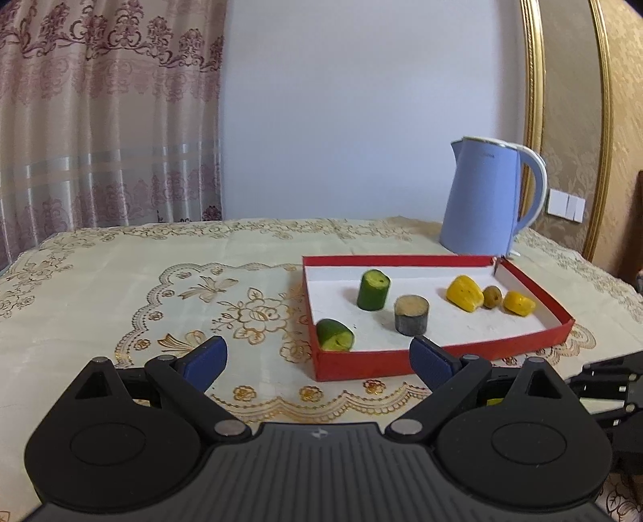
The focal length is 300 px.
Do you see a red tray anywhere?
yes

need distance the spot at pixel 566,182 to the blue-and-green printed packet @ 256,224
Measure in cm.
blue-and-green printed packet not found

